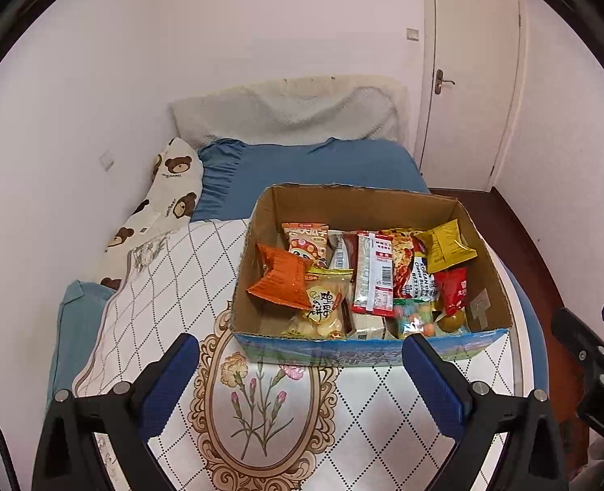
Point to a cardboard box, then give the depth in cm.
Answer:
(x=373, y=271), 34.7 cm
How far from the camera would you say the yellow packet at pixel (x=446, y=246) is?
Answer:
33.1 cm
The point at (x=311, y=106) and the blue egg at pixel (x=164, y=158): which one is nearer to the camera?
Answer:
The camera can't see the blue egg from here.
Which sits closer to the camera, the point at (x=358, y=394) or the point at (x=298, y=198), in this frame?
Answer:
the point at (x=358, y=394)
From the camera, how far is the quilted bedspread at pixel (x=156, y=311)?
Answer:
37.9 cm
